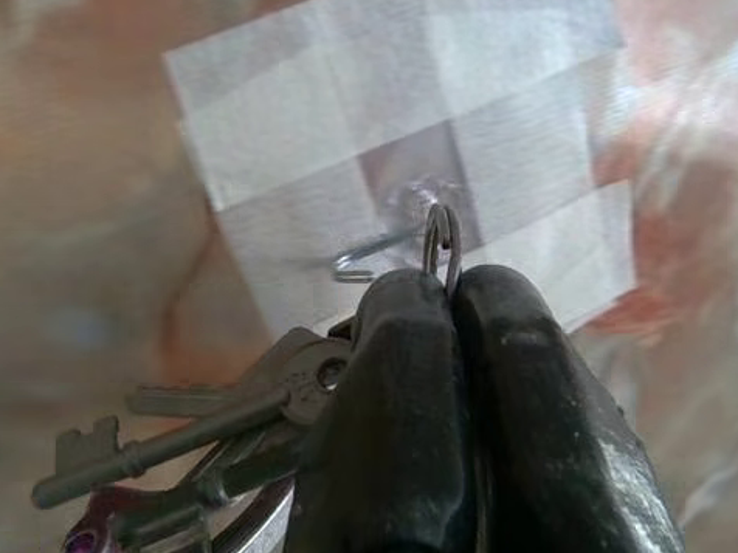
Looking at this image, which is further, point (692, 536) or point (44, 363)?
point (692, 536)

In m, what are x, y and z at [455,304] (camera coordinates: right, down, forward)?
(0.012, 0.004, 0.089)

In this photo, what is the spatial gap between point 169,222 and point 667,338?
15.1 centimetres

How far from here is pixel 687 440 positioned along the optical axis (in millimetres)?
202

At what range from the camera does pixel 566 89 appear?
16.5 centimetres

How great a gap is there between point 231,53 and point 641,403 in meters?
0.162

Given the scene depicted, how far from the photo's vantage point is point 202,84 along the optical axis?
14.4cm

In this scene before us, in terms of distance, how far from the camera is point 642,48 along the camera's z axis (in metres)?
0.167

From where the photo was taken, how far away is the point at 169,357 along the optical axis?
0.537 feet

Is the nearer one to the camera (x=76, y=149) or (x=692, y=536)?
(x=76, y=149)

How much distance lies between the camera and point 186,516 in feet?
0.360

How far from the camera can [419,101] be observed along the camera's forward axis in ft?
0.511

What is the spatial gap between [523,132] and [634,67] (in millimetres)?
38

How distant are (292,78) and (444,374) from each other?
0.102m

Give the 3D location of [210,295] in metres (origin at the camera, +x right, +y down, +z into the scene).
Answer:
(-0.040, 0.005, 0.160)

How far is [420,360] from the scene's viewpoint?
0.223 feet

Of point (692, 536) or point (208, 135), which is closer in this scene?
point (208, 135)
